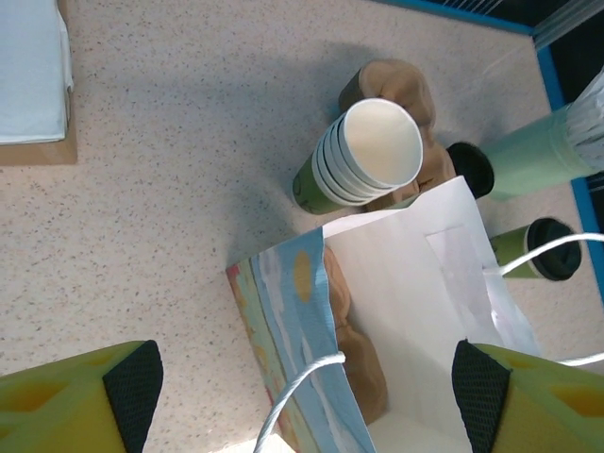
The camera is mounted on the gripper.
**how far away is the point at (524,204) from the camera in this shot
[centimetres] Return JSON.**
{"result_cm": 66.0}

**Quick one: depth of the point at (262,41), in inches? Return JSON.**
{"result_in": 20.5}

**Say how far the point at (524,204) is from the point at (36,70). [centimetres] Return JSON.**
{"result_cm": 73.6}

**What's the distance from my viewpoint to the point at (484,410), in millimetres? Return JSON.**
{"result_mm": 78}

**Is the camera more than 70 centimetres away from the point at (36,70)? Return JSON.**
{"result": false}

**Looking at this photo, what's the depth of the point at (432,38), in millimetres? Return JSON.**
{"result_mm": 661}

